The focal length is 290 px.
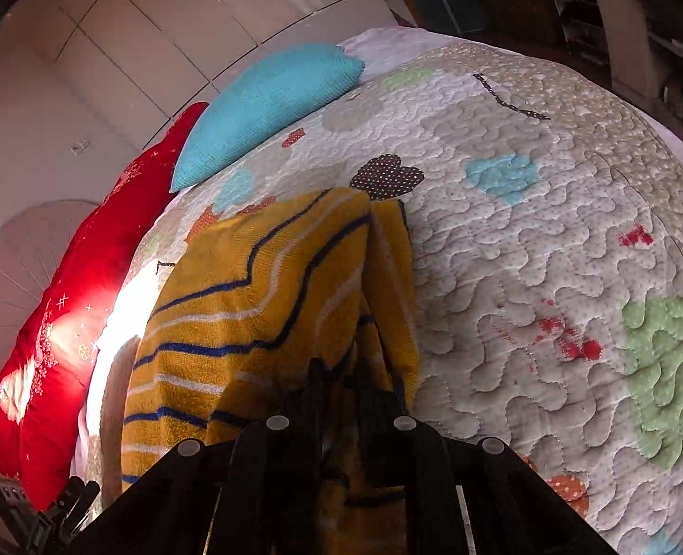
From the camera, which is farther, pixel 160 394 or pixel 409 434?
pixel 160 394

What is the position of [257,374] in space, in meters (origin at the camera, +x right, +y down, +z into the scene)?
(-0.037, 0.043, 0.119)

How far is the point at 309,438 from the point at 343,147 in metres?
0.310

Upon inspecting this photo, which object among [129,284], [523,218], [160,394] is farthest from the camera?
[129,284]

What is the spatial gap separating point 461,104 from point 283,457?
320 mm

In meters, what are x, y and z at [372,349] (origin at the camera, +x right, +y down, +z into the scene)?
(0.015, 0.034, 0.135)

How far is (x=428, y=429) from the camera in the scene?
74 mm

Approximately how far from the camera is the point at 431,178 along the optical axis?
215 mm

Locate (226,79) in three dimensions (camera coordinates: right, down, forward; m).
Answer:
(-0.772, -1.373, 1.519)

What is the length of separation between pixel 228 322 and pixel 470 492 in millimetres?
129

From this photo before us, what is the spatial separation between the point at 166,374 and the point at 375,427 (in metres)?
0.122

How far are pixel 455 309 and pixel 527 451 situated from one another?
3.36 inches

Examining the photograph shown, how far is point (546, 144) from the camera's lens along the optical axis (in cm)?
16.6

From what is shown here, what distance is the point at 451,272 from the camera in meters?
0.164

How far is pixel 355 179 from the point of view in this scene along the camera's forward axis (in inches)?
10.35

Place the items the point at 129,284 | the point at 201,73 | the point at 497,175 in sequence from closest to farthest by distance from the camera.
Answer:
1. the point at 497,175
2. the point at 129,284
3. the point at 201,73

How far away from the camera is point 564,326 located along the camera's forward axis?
0.365 feet

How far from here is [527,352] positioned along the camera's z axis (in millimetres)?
117

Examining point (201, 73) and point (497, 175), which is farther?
point (201, 73)

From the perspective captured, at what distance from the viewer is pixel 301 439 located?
7.3cm

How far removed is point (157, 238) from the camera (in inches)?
20.35

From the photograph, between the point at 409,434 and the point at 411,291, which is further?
the point at 411,291

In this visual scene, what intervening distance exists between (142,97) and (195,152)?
1.882 meters
